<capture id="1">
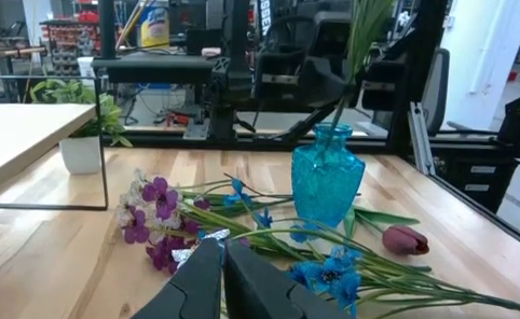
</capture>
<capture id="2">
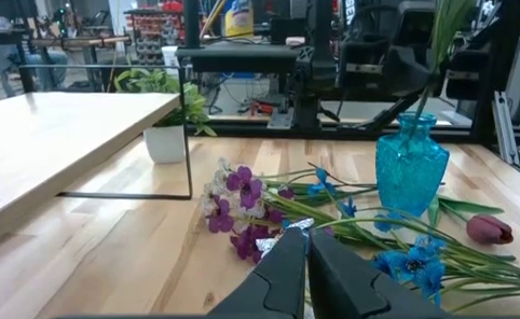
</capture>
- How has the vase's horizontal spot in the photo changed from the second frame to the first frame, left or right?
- left
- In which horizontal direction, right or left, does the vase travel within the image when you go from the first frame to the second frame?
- right
